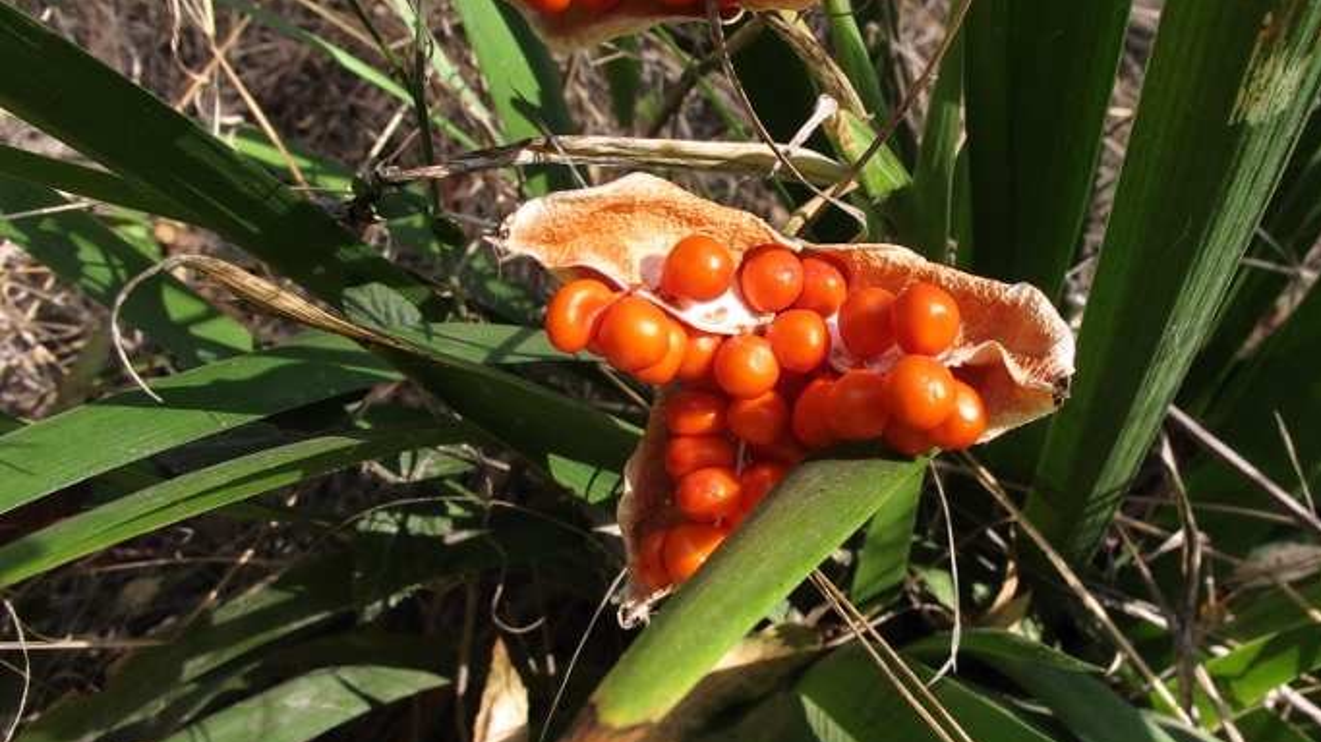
Give me a length estimate for the split seed pod at (668, 215).

8.5 centimetres.

Need to know how long the cluster of orange seeds at (772, 377) is before moving on.

5.9 centimetres.

How much distance separates the camera from the broad green leaf at (718, 609)?

13.6 centimetres.

What distance is the cluster of orange seeds at (772, 377) from the camera at?

16.9 centimetres.

